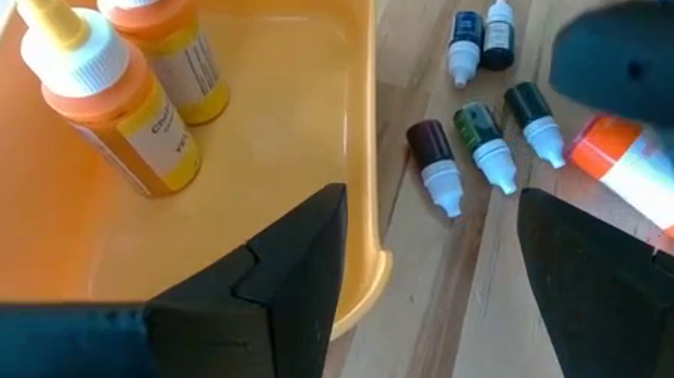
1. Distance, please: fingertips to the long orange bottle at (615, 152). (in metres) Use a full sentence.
The distance separating the long orange bottle at (615, 152) from the fingertips is 0.152 meters.
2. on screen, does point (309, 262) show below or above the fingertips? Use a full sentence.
Point (309, 262) appears below the fingertips in the picture.
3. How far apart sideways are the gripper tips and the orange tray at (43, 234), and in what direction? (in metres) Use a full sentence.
For the fingers to line up with the orange tray, the hand should shift 0.152 meters left.
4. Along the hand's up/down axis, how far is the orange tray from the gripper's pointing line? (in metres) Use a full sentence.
To bring the jaws onto the orange tray vertically in the wrist view, the gripper should travel 0.050 meters down.
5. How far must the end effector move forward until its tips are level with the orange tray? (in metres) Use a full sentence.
For the fingertips to be even with the orange tray, the arm must advance 0.067 meters.
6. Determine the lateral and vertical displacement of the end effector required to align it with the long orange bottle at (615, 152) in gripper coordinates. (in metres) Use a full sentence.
Aligning the claw with the long orange bottle at (615, 152) in the gripper frame takes 0.093 meters right and 0.034 meters down.
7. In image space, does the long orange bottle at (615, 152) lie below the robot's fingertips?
No.
